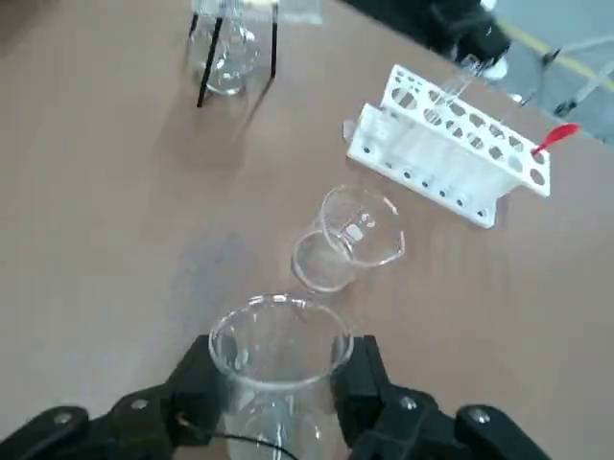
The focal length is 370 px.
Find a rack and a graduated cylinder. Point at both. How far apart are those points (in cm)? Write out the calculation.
Rack: at (447, 158), depth ≈ 45.6 cm
Graduated cylinder: at (349, 241), depth ≈ 41.5 cm
Offset across the image ≈ 16.1 cm
Depth offset = 45.6 - 41.5 = 4.1 cm
Total distance = sqrt(offset across the image^2 + depth offset^2) = sqrt(16.1^2 + 4.1^2) = 16.6 cm
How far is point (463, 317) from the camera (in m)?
0.427
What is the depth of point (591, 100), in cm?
233.7
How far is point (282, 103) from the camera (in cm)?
47.2
